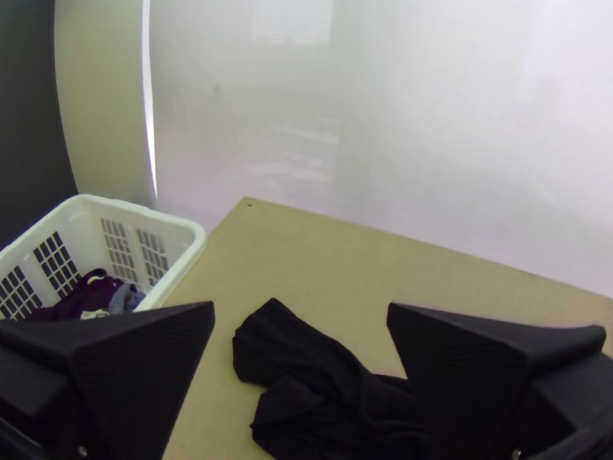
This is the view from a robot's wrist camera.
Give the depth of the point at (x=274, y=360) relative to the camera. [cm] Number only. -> 28.3
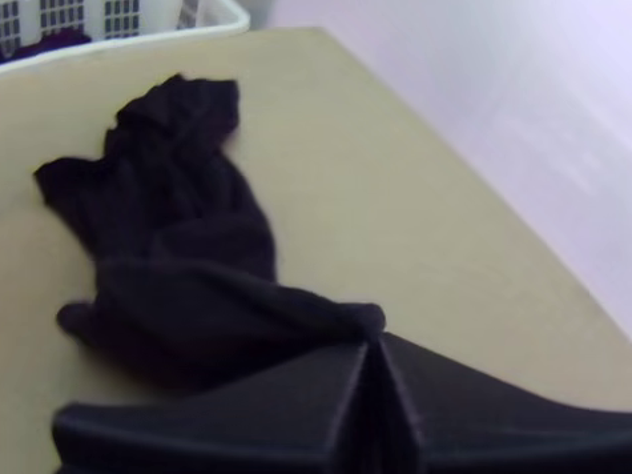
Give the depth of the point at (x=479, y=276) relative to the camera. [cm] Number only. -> 43.8
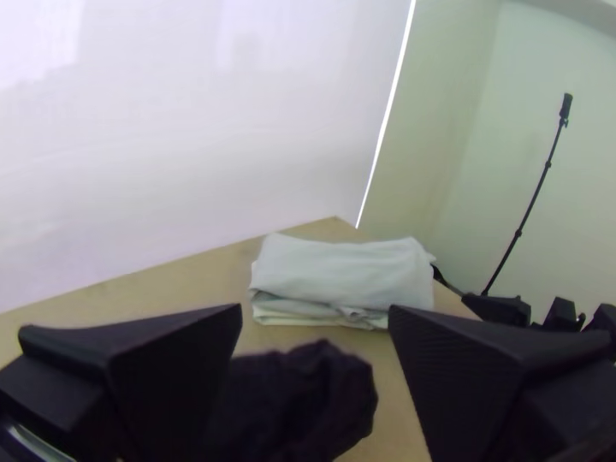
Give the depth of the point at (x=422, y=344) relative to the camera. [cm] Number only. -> 8.1
